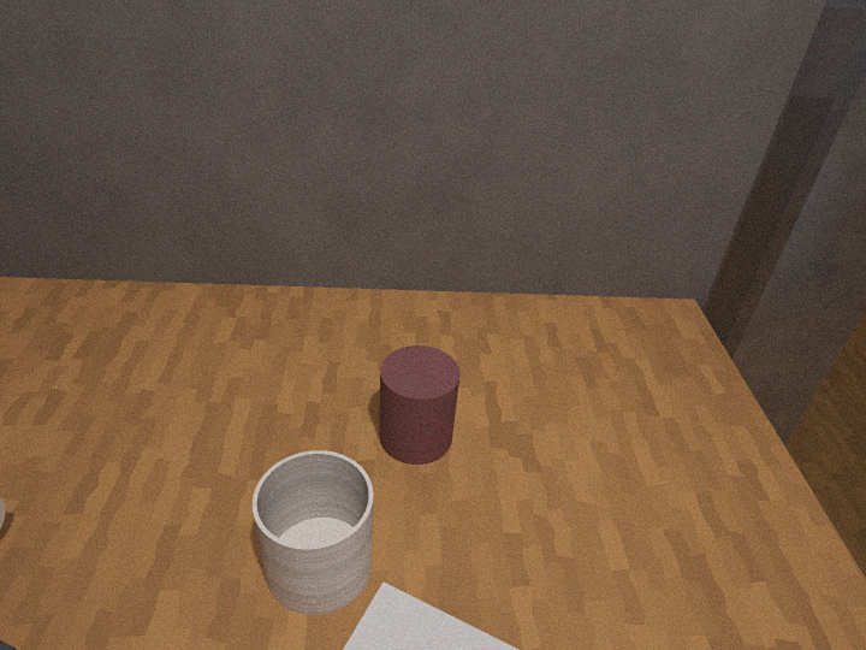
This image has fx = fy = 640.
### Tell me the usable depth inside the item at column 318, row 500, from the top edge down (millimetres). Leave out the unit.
61

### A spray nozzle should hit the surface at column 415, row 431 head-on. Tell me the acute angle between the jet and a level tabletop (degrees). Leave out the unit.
0

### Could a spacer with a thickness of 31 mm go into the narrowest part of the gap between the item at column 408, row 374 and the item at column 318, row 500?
yes

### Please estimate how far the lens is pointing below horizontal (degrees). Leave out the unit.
38

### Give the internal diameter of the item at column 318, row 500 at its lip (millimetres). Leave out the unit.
60

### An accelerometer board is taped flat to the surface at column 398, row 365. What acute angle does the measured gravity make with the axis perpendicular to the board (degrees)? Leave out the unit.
0

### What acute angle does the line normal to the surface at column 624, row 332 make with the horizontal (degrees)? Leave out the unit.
90

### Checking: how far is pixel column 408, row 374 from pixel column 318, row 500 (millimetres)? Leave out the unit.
98

